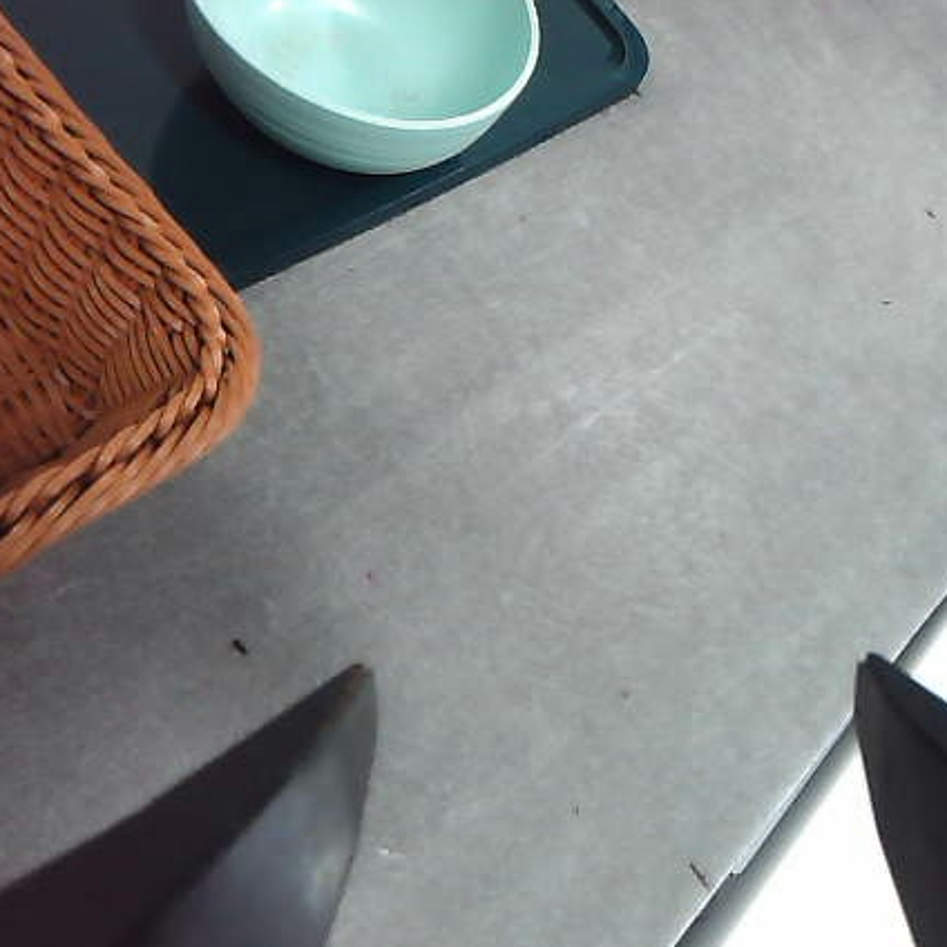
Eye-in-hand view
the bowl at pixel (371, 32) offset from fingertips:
3.9 in left, then 3.3 in up, then 12.8 in forward.
